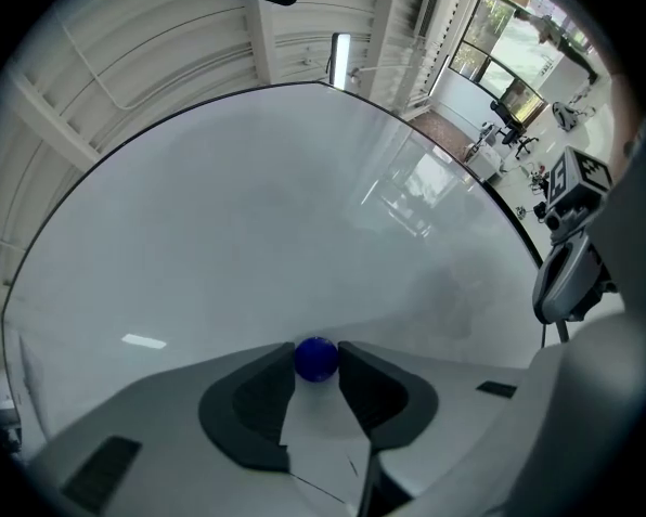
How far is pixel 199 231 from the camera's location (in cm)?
14.5

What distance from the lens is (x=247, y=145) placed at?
0.201 metres

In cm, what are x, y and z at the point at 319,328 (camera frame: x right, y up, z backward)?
(-0.3, -6.0, -13.3)

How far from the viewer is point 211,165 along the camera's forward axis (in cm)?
17.8

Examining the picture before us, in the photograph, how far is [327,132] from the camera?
0.798ft

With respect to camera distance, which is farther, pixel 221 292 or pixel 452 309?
pixel 452 309

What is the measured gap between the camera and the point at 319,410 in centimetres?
10.8

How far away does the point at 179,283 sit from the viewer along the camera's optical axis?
123 mm

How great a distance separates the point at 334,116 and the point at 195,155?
0.268 metres

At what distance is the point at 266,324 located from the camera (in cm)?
12.7

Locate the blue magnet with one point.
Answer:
[317,360]

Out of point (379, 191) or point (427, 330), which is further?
point (379, 191)

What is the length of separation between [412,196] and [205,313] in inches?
11.37

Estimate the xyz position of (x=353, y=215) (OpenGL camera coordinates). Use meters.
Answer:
(0.036, 0.050, -0.184)

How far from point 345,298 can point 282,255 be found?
7.1cm

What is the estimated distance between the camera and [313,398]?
112 mm

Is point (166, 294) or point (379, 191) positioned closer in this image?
point (166, 294)

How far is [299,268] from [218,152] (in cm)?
21.3
